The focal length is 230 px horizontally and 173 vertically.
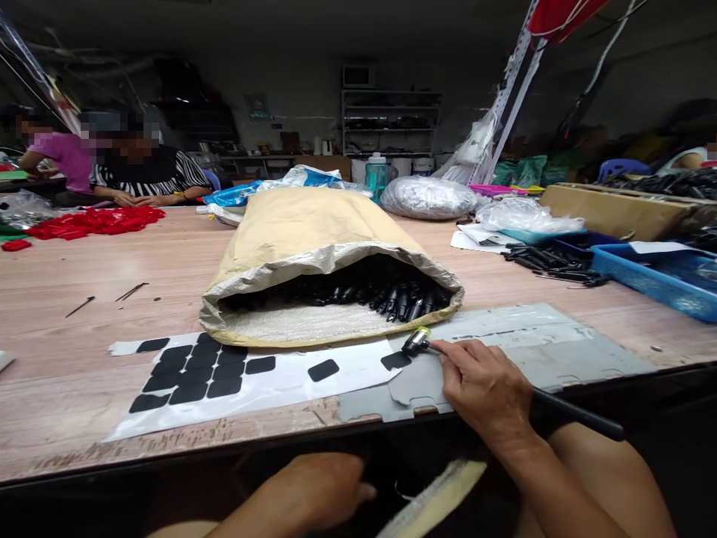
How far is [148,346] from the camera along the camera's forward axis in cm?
36.0

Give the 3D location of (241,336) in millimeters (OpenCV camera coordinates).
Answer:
(-175, 134, 342)

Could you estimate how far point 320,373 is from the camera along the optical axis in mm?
317

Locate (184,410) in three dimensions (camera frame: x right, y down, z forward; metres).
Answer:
(-0.206, 0.222, 0.270)

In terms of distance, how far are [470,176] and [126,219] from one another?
64.50 inches

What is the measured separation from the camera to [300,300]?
0.451 m

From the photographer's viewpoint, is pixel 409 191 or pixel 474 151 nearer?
pixel 409 191

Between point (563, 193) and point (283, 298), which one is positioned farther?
point (563, 193)

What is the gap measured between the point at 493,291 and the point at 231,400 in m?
0.517

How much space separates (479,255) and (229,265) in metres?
0.637

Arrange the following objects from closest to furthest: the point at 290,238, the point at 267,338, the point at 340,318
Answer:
the point at 267,338, the point at 340,318, the point at 290,238

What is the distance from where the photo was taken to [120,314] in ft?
1.405

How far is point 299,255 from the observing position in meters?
0.415

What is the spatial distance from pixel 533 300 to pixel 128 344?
28.53 inches

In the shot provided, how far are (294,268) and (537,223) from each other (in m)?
0.706

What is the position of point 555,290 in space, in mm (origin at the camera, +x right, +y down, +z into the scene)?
(423, 60, 514)

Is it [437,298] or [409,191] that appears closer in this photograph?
[437,298]

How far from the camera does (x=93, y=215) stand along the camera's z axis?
2.818 ft

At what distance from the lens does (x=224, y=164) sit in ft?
11.725

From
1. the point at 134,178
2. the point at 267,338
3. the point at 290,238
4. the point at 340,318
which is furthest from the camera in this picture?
the point at 134,178

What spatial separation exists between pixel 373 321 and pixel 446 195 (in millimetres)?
741

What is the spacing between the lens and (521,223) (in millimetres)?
703

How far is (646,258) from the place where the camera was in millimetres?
567
